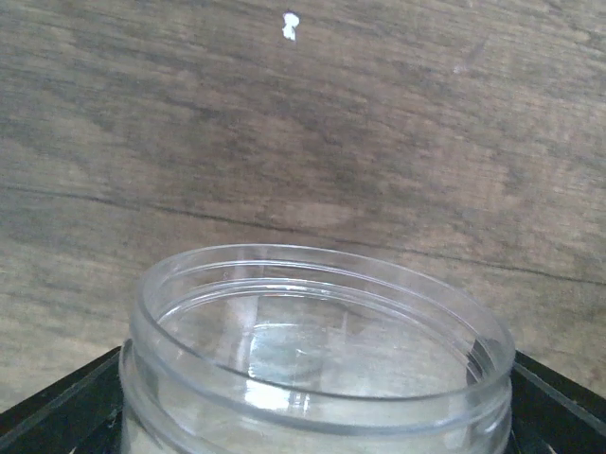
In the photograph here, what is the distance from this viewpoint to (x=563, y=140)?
13.6 centimetres

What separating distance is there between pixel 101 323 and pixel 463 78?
0.152 meters

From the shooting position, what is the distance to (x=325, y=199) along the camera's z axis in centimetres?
13.0

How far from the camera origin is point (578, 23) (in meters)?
0.131

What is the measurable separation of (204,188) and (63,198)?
0.045 meters

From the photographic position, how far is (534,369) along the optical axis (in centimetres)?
7.3

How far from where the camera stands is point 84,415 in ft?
0.229

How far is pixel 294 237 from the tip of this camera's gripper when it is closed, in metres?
0.048

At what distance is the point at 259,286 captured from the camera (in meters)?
0.122

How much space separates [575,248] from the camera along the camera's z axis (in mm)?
142

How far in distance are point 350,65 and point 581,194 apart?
100 mm

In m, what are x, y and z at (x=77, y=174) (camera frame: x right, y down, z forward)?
(-0.075, -0.018, 0.120)

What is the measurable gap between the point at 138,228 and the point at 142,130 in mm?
33

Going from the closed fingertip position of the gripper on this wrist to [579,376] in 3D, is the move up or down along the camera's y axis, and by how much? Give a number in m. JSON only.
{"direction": "down", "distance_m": 0.025}

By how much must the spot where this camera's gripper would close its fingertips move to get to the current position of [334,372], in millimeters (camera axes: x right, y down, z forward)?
(9, 14, 33)

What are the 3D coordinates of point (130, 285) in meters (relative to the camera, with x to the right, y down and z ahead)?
(-0.061, 0.019, 0.127)

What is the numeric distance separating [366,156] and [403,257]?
3.9cm

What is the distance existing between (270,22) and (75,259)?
10.2 centimetres

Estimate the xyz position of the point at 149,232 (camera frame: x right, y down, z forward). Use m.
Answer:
(-0.053, 0.001, 0.125)

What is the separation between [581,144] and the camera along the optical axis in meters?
0.137

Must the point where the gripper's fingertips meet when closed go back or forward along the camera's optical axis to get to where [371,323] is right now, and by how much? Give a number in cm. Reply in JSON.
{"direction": "forward", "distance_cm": 3.5}

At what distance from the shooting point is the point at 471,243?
137 mm
